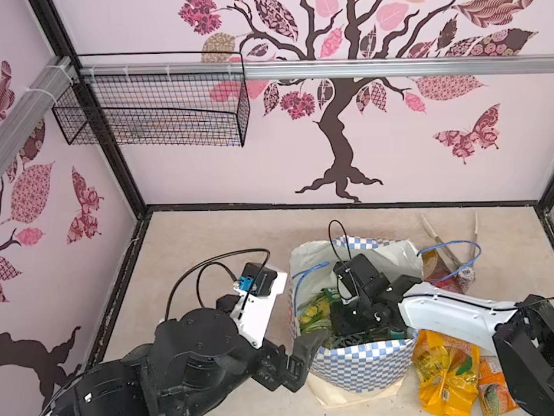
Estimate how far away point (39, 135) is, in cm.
84.8
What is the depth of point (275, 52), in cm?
93.8
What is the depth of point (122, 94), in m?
0.957
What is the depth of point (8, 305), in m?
0.768
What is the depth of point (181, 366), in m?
0.382
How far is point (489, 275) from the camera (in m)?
1.082
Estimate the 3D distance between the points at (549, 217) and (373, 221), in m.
0.529
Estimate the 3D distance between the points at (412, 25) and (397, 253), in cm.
47.7
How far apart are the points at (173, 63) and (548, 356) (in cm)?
90.6
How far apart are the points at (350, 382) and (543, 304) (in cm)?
37.4
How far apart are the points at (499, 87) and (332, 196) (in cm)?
52.0
